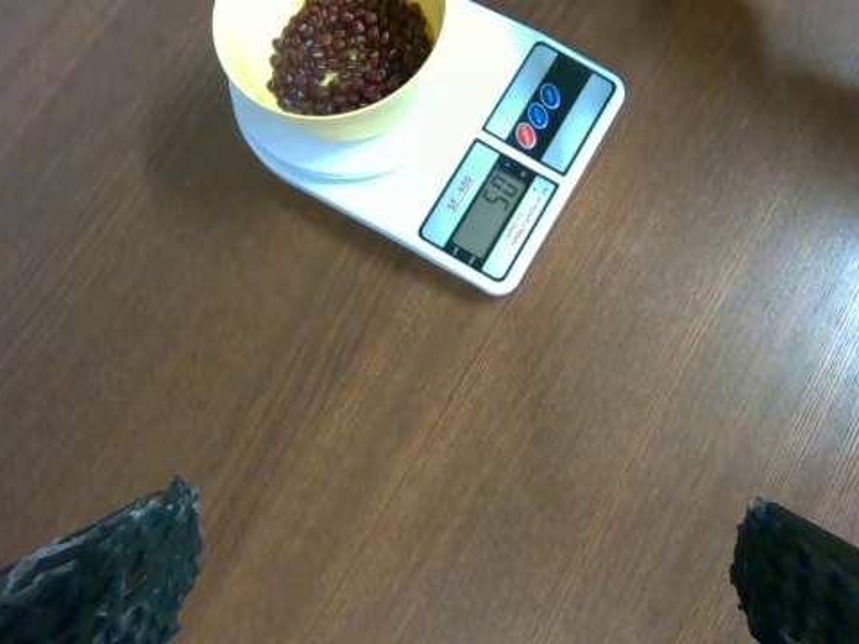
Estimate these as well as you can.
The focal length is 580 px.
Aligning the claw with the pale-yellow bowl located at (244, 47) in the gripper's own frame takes 12 centimeters left and 7 centimeters up.
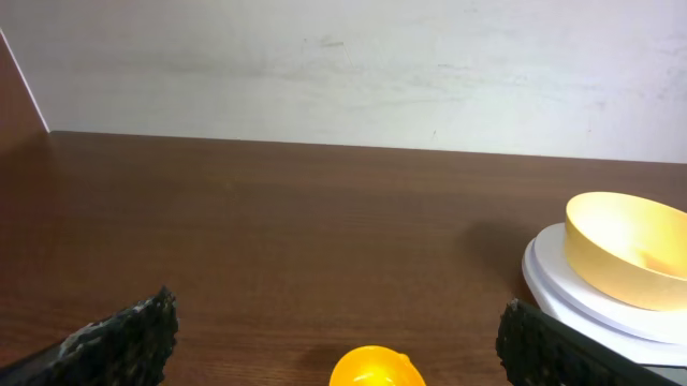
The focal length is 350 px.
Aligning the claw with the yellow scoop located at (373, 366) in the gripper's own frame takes 2 centimeters right and 14 centimeters down.
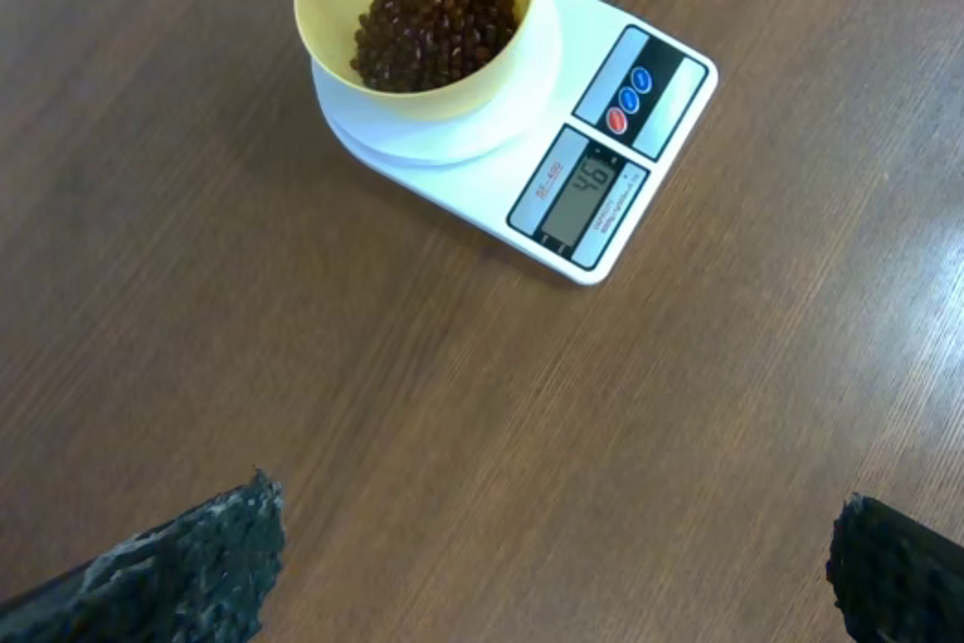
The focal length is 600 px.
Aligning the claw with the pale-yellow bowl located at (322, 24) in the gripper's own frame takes 12 centimeters left and 7 centimeters up.
